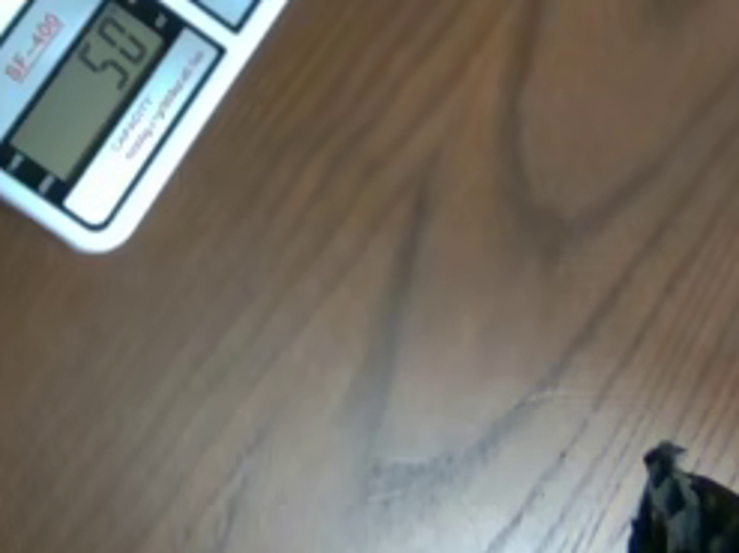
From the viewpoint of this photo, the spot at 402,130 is 31.5 cm away.
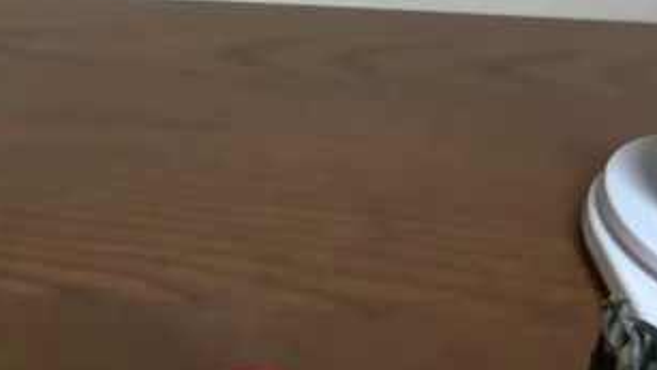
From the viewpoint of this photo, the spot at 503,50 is 55.7 cm away.
